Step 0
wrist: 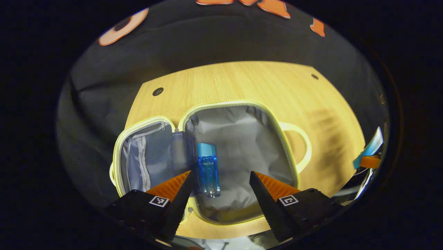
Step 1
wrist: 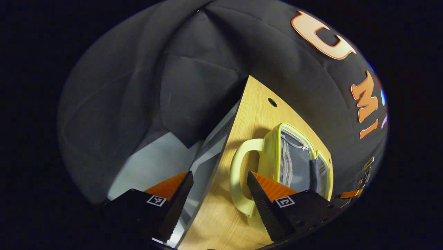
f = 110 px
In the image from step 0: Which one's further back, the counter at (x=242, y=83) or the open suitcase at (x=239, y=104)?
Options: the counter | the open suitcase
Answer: the counter
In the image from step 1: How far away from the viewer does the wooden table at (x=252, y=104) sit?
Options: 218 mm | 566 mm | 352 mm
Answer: 352 mm
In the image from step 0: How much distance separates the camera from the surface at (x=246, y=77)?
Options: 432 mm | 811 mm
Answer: 432 mm
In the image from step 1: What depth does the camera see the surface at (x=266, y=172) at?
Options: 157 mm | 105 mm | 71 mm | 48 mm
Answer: 157 mm
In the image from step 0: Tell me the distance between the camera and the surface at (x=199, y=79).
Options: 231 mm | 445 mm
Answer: 445 mm
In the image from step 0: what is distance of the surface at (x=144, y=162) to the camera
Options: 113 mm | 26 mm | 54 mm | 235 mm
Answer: 235 mm
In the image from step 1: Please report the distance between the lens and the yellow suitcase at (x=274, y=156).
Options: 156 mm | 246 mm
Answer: 156 mm
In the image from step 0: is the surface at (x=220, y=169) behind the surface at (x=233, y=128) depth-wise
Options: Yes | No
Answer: No
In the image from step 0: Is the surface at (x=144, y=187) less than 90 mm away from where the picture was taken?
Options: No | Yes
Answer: No
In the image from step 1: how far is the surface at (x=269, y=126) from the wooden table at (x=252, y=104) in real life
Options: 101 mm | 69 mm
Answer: 101 mm
